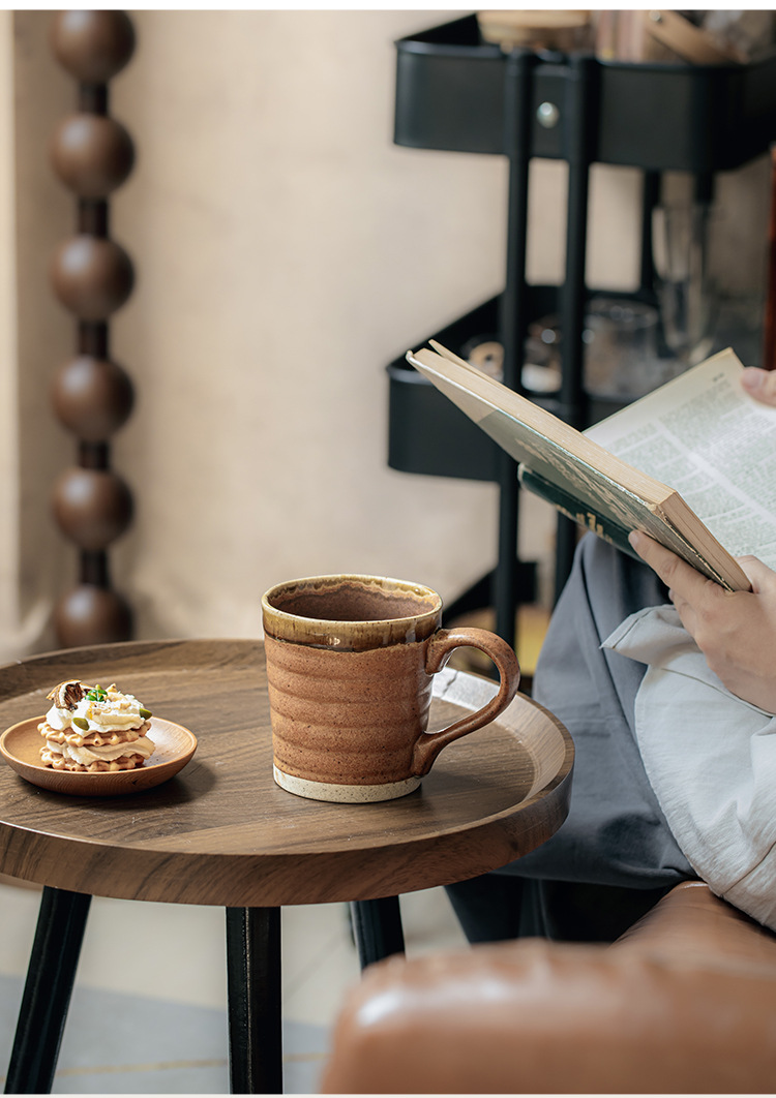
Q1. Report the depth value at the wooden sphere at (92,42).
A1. 1.76 m.

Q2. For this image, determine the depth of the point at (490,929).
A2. 1.07 m.

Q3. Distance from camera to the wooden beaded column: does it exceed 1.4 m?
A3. Yes.

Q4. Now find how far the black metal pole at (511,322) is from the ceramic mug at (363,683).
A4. 0.57 m.

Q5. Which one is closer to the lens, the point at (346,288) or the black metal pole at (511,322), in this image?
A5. The black metal pole at (511,322).

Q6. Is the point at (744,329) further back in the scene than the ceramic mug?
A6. Yes.

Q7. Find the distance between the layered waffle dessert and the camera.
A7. 0.87 m.

